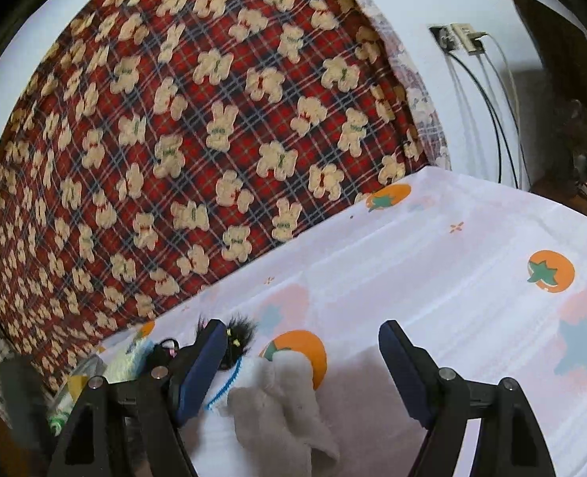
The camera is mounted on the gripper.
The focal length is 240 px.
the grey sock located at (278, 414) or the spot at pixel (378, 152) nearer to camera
The grey sock located at (278, 414).

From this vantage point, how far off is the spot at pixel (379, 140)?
Around 0.411 m.

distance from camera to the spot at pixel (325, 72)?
Around 0.361 m.

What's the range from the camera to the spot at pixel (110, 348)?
Around 0.494 m.

